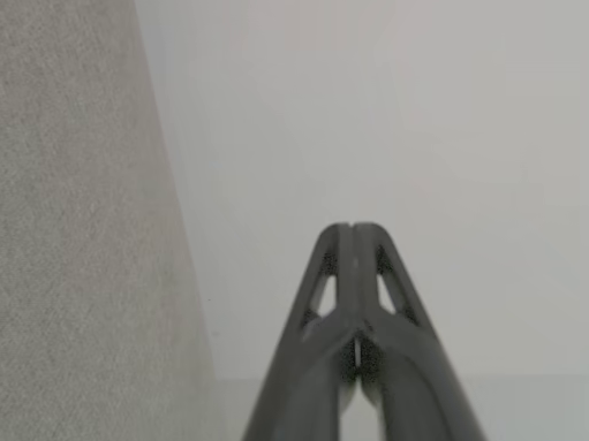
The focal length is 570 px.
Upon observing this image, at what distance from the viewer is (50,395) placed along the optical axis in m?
0.278

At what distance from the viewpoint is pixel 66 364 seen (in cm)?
29.0

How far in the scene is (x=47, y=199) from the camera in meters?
0.269

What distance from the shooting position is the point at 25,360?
0.843 feet

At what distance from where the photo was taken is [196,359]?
524 millimetres

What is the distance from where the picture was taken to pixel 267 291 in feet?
2.443

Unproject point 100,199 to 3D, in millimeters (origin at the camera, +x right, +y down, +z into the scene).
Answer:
(-105, -13, 324)

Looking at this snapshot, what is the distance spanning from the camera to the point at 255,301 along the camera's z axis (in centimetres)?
76.3

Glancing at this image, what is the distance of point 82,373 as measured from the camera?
0.998 ft

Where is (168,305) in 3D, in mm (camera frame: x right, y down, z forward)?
(-92, 62, 446)

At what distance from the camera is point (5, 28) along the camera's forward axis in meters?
0.237

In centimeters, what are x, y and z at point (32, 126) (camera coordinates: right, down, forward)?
(-11.4, -4.2, 25.7)
